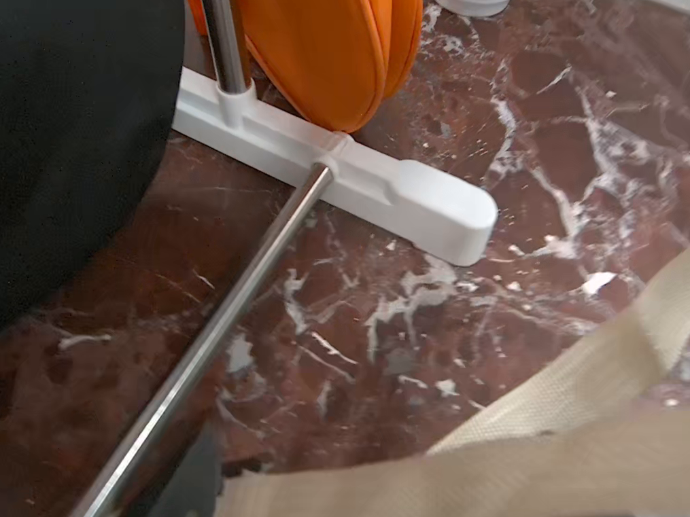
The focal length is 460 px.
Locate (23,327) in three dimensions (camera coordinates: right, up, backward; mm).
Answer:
(-189, -36, -291)

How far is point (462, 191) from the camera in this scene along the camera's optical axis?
0.966 feet

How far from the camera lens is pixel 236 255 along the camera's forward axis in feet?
1.043

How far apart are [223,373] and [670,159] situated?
0.386 meters

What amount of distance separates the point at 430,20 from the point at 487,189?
0.216 metres

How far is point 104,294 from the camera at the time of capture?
30.2 centimetres

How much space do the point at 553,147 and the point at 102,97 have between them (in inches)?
13.12

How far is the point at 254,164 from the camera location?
13.61 inches

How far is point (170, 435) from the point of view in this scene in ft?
0.867

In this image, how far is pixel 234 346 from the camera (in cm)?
28.6

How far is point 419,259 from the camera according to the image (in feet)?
1.041

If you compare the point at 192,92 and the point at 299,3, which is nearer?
the point at 299,3

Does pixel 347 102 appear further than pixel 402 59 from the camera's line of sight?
Yes

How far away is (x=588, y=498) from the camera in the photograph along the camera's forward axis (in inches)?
2.99

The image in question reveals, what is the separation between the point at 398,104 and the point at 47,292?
0.940ft

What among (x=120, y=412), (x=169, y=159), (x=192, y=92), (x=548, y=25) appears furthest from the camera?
(x=548, y=25)

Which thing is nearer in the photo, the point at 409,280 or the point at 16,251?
the point at 16,251

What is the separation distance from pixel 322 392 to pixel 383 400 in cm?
3.5

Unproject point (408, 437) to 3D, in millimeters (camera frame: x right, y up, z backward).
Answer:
(36, -91, -265)

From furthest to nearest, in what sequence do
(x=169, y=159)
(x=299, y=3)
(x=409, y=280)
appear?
1. (x=169, y=159)
2. (x=409, y=280)
3. (x=299, y=3)

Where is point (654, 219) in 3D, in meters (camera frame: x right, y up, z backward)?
(0.241, 0.029, -0.339)

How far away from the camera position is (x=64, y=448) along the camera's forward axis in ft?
0.854

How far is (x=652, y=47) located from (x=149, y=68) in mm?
492
